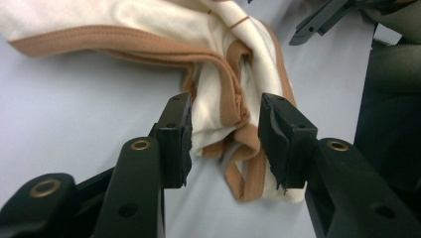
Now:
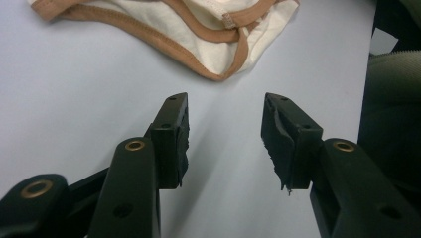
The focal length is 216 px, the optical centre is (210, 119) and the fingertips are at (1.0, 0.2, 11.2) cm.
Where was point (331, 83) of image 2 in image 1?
[331, 79]
